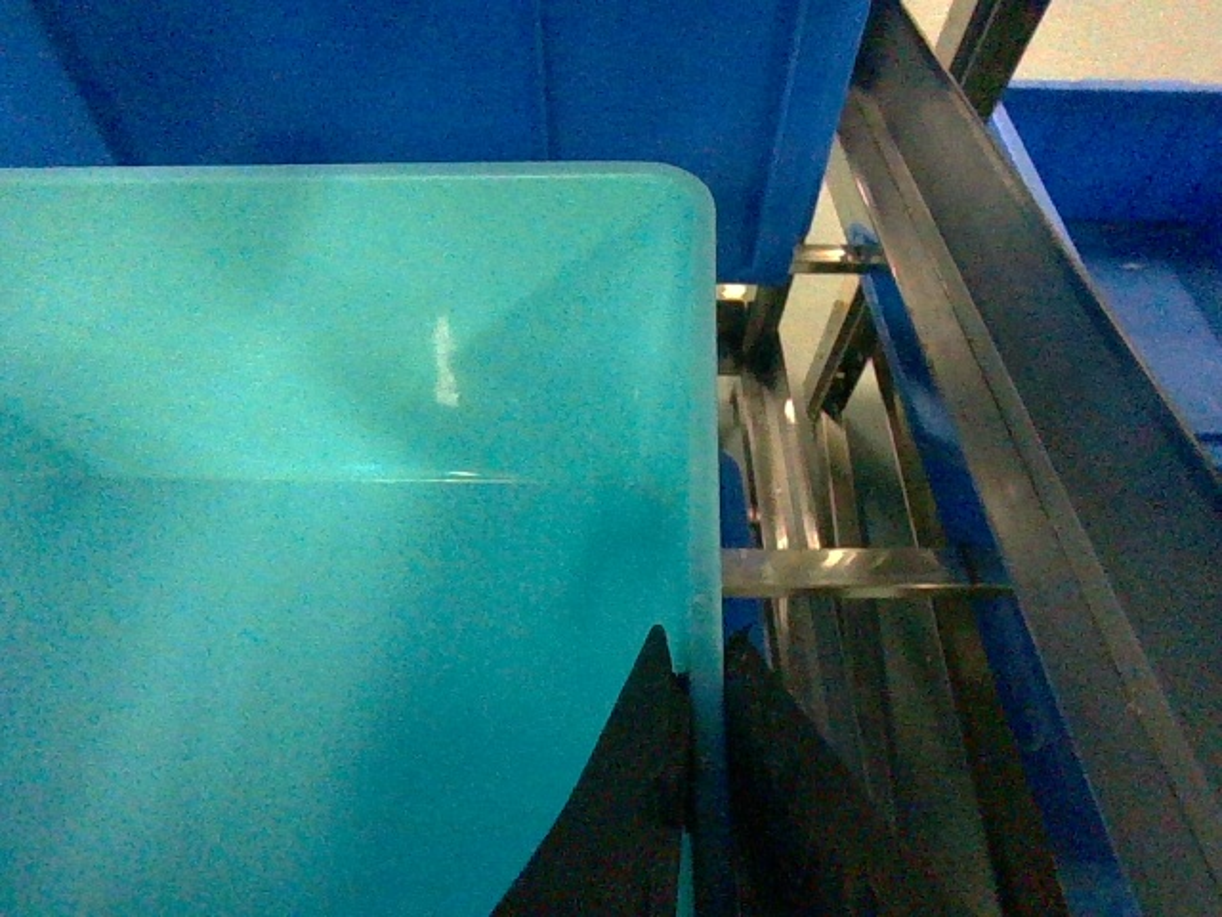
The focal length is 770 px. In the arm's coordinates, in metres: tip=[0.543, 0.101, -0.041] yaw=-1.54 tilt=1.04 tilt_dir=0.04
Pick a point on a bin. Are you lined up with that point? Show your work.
Bin: pixel (346, 480)
Spot straight below the gripper: (696, 642)
Gap right in the image ≈ -0.096 m
Gap up in the image ≈ 0.078 m
Image right, in the arm's axes = (cos(yaw), sin(yaw)) = (cos(-1.54), sin(-1.54)) = (0.031, -1.000)
Image up, in the arm's axes = (-sin(yaw), cos(yaw)) = (1.000, 0.031)
Move = gap right * image right + gap up * image up = -0.096 * (0.031, -1.000) + 0.078 * (1.000, 0.031) = (0.075, 0.098) m
New position = tip + move = (0.543, 0.101) + (0.075, 0.098) = (0.618, 0.199) m
Length of the move = sqrt(0.075^2 + 0.098^2) = 0.123 m
Lined up (within 0.02 m)? 0.123 >= 0.02, so no
